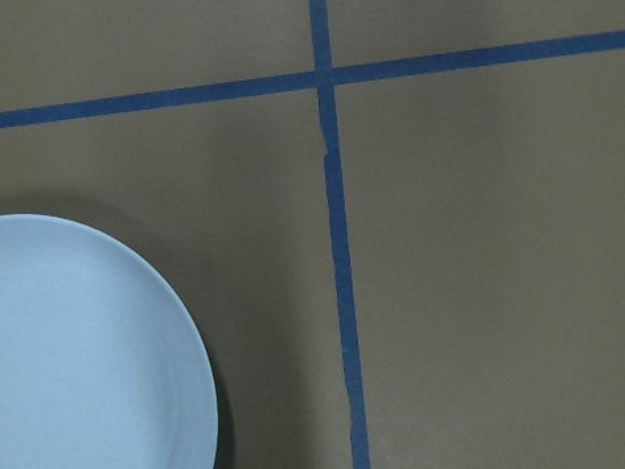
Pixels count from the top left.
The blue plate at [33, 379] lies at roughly 37cm from the camera.
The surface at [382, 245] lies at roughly 36cm from the camera.
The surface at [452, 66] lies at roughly 35cm from the camera.
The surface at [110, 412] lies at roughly 37cm from the camera.
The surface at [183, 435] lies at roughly 36cm from the camera.
